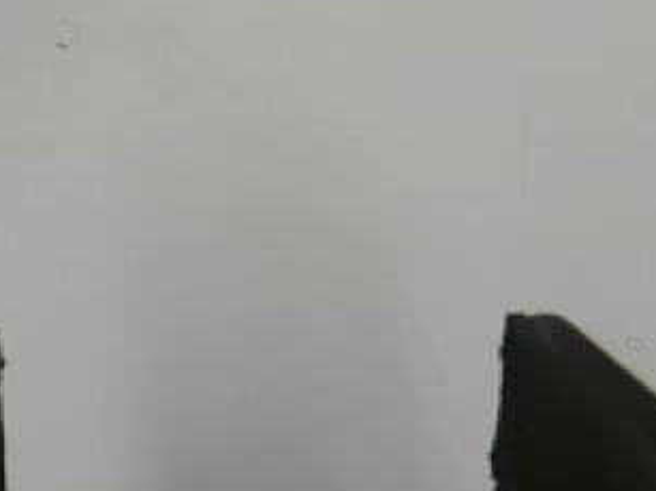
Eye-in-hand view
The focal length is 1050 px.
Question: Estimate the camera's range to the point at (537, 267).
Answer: Its depth is about 38.1 centimeters.

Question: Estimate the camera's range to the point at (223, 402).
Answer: Its depth is about 34.9 centimeters.

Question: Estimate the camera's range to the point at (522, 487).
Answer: Its depth is about 11.6 centimeters.

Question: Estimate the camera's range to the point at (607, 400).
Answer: Its depth is about 9.9 centimeters.

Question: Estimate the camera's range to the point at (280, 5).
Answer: Its depth is about 44.7 centimeters.

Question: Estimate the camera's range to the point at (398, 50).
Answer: Its depth is about 43.5 centimeters.

